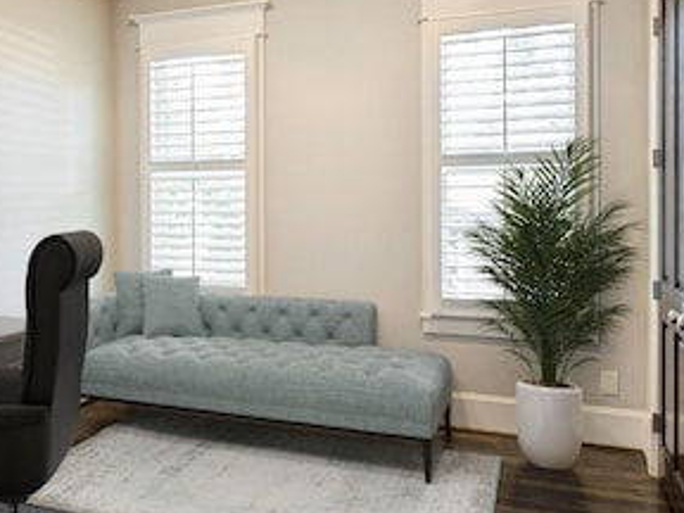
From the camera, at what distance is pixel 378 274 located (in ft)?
13.7

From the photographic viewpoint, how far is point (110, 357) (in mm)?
3771

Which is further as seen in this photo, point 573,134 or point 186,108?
point 186,108

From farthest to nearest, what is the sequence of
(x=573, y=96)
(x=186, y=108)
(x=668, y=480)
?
(x=186, y=108)
(x=573, y=96)
(x=668, y=480)

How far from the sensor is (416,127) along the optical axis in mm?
4040

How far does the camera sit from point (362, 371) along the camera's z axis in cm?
345

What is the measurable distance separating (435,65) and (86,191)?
247 centimetres

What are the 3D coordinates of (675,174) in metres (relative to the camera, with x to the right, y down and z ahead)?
(1.40, -0.36, 2.91)

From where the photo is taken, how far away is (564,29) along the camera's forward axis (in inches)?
148

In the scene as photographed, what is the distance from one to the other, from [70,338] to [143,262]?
2.60 meters

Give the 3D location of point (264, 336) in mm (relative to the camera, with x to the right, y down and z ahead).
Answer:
(-506, 500, 4187)

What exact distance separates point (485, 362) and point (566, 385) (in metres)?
0.54

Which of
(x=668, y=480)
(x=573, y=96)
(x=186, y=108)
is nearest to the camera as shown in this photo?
(x=668, y=480)

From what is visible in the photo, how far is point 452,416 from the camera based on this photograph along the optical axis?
4.05 metres

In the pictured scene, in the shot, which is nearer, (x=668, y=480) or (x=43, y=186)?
(x=668, y=480)

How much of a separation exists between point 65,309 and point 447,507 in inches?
74.5

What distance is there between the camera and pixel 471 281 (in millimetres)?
3987

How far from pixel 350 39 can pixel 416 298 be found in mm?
1678

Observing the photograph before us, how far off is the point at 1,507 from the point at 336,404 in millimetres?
1606

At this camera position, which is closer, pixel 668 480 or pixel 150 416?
pixel 668 480

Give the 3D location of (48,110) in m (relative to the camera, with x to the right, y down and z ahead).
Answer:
(-1.88, -0.93, 4.01)

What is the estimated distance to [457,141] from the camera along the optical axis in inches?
156

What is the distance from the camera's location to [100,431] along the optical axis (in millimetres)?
3835
